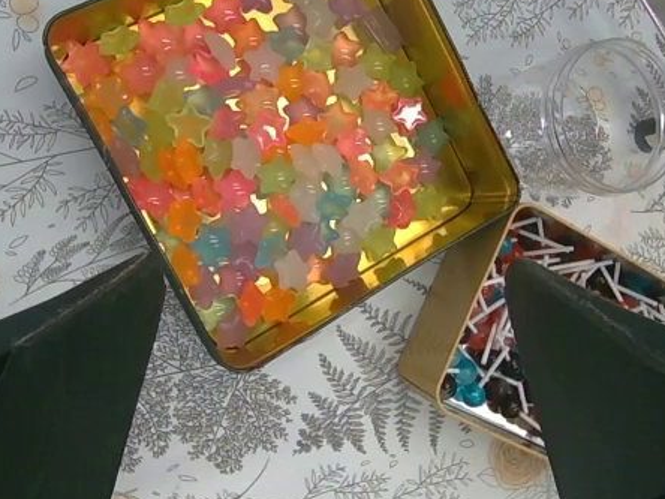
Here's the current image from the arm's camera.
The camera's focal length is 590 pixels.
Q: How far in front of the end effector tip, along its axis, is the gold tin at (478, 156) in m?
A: Approximately 0.137 m
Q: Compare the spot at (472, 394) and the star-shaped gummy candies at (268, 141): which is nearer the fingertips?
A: The star-shaped gummy candies
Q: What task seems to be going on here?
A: The gripper seems to be handling or sorting small colorful pieces kept in containers, though the exact step isn't clear.
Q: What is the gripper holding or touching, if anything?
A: Possibly the smaller tin; it's unclear
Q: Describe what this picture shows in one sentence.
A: Two dark gripper fingers reach over a surface with a gray plant pattern, where there is a gold-lined tin of colorful translucent stars, a smaller tin of little lollipop-like pieces on white sticks, and a clear round container.
